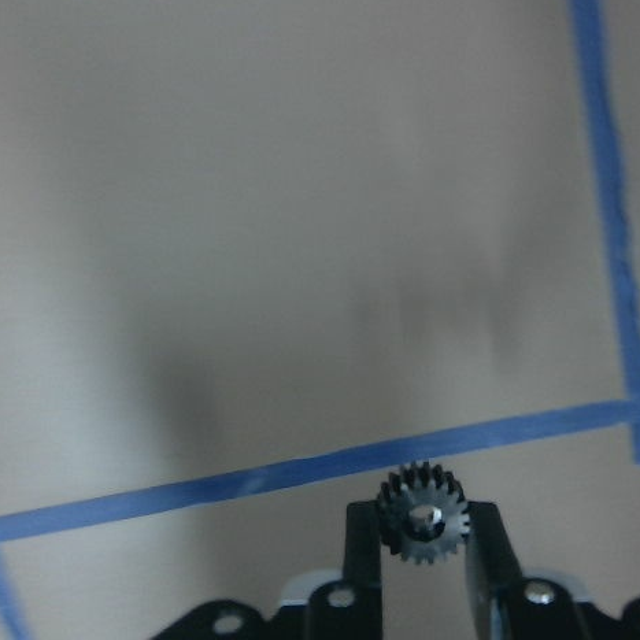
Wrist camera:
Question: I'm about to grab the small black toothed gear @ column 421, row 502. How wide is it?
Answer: Probably around 2.1 cm.

